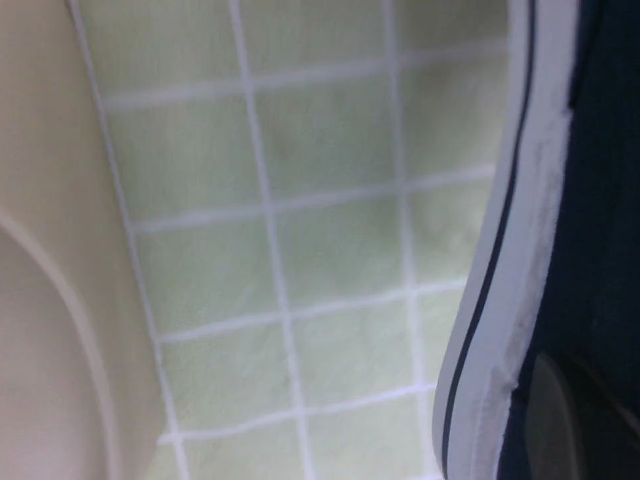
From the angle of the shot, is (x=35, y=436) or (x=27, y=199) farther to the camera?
(x=35, y=436)

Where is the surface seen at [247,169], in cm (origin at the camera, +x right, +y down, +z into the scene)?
(-2.5, -2.4, 20.8)

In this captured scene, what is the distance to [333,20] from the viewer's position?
19.5 centimetres

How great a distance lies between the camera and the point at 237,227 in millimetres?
213

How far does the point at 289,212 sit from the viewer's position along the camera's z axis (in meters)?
0.212

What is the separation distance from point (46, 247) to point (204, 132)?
0.064 metres

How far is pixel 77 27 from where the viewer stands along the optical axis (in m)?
0.192

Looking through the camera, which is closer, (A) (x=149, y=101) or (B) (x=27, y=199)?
(B) (x=27, y=199)

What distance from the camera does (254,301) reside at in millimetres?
220

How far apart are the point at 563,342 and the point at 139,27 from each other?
0.157 metres

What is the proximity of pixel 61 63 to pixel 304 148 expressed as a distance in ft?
0.253

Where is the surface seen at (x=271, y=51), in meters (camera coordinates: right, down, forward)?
(-0.016, -0.061, 0.197)

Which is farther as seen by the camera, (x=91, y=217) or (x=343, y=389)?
(x=343, y=389)

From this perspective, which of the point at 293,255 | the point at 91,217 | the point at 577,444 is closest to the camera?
the point at 577,444

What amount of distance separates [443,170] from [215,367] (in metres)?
0.110

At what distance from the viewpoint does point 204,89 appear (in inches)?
7.84

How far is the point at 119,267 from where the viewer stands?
0.204 m

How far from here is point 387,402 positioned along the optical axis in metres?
0.234

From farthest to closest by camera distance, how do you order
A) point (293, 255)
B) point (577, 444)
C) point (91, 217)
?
point (293, 255)
point (91, 217)
point (577, 444)

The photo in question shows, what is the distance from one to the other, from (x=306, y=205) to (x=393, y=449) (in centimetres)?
10.6

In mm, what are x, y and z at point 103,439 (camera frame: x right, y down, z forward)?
(-71, 65, 202)

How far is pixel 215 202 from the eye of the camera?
210 millimetres

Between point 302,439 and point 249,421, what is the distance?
0.022m
